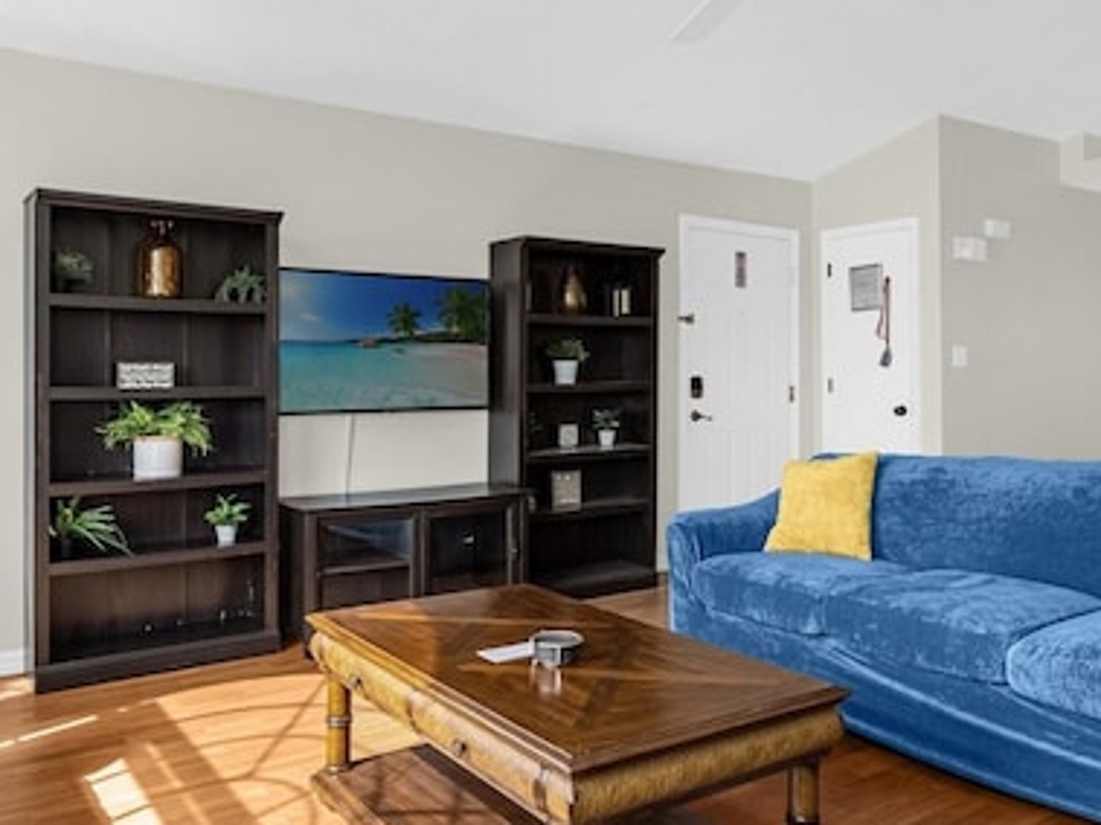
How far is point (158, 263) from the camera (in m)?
4.168
